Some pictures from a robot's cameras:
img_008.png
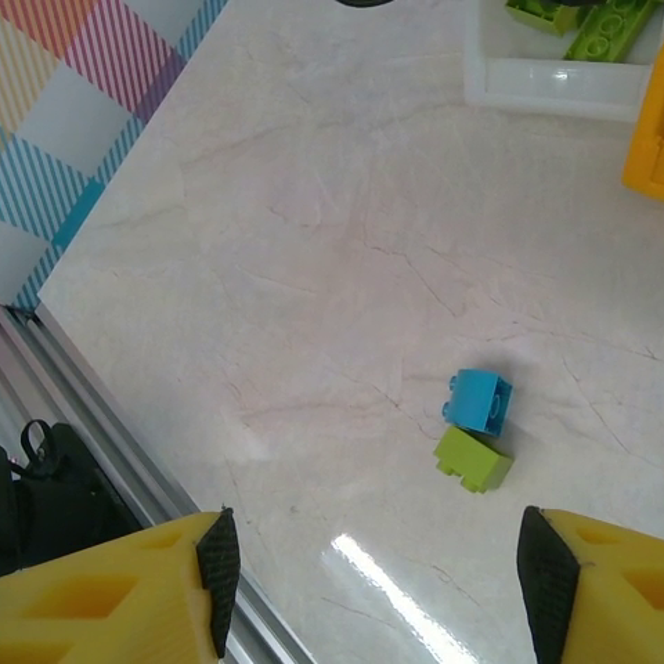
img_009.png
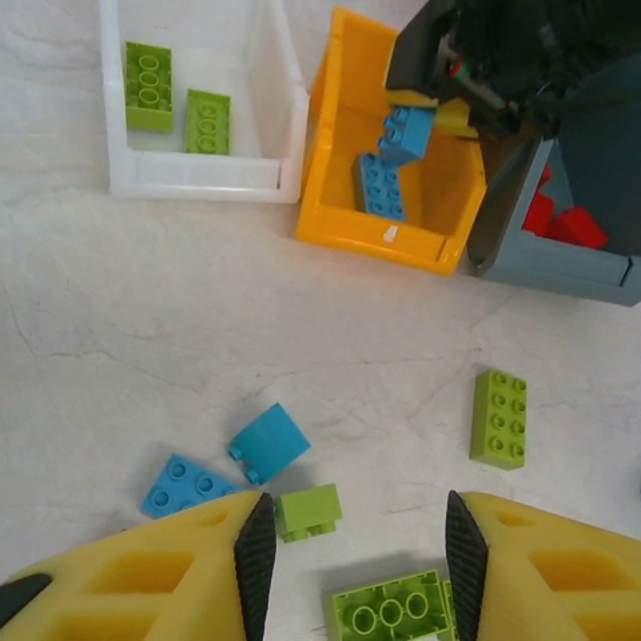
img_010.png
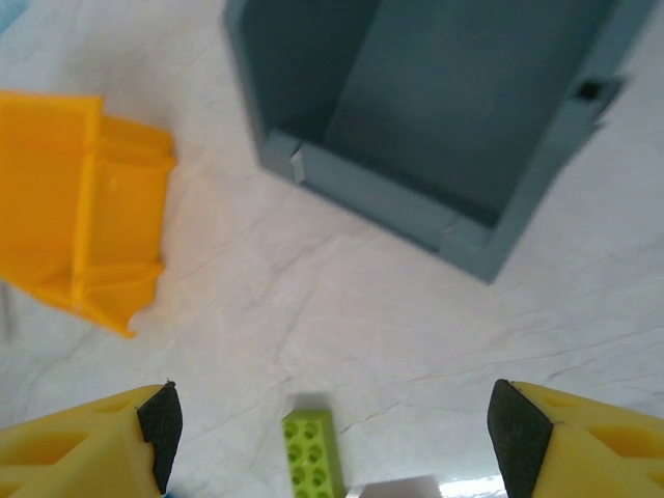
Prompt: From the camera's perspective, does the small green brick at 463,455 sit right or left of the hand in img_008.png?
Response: right

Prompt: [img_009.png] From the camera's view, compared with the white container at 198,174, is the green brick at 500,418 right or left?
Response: right

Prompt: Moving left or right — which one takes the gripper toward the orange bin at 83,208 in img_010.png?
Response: left

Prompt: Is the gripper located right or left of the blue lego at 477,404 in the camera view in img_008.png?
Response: left

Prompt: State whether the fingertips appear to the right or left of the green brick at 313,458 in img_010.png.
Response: right

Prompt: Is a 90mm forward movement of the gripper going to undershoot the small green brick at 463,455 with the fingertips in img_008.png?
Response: yes

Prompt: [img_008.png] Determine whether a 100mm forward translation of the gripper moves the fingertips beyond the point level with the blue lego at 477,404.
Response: no

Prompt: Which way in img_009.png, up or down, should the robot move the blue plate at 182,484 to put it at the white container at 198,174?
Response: up

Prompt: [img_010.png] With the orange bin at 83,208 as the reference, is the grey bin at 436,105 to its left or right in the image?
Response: right

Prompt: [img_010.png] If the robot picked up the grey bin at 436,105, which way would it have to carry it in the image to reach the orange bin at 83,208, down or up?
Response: down

